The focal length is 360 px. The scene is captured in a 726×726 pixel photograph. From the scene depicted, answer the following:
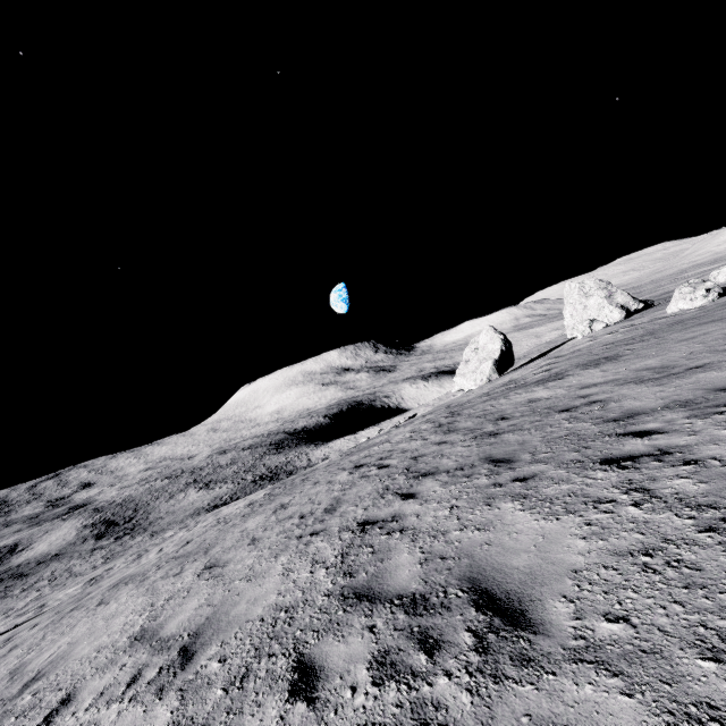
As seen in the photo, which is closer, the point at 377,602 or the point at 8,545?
the point at 377,602

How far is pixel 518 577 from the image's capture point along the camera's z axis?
364cm

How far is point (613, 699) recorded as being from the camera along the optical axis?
223cm

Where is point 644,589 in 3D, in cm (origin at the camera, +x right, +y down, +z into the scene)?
(227, 183, 293)

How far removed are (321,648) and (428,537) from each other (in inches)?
80.8

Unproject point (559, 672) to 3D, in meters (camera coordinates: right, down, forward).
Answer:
(1.37, 2.16, 2.53)

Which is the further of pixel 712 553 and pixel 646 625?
pixel 712 553

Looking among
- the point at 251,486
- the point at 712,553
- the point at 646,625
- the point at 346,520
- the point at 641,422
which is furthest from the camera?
the point at 251,486

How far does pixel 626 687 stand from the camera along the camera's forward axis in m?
2.27

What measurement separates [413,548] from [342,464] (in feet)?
38.2

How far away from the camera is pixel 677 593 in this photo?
2773 mm

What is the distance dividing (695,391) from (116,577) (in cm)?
2128

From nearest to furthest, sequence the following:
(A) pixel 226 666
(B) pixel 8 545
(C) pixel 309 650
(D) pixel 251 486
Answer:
(C) pixel 309 650 < (A) pixel 226 666 < (D) pixel 251 486 < (B) pixel 8 545

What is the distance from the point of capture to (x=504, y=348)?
37.8 m

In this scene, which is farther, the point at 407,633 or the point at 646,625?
the point at 407,633

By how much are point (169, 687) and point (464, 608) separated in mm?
3489

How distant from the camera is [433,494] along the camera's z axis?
6.79 metres

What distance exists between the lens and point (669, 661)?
232 centimetres

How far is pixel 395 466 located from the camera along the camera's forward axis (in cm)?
1033

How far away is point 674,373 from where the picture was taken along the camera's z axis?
8.45 m

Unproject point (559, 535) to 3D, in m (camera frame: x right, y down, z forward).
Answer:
(2.19, 1.92, 4.04)

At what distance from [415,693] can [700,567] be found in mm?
2480

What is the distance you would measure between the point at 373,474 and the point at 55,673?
7.33 m
